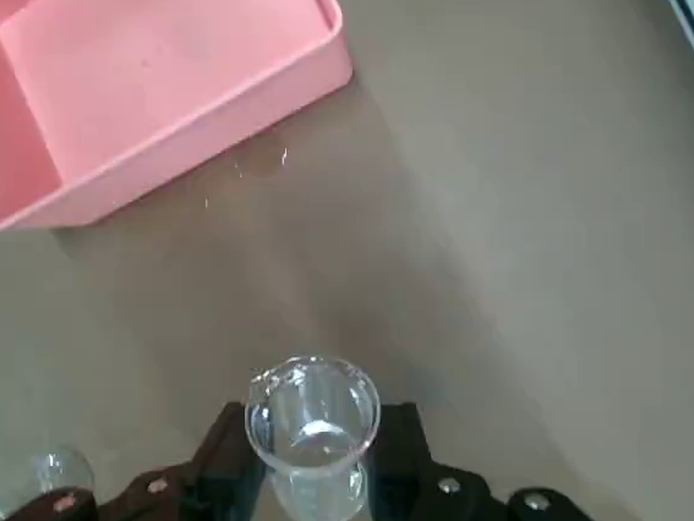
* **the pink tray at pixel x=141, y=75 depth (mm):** 450
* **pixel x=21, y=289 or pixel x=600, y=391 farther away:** pixel x=21, y=289
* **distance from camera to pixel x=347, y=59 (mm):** 370
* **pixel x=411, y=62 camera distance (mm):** 406
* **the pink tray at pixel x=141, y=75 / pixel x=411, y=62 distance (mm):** 253
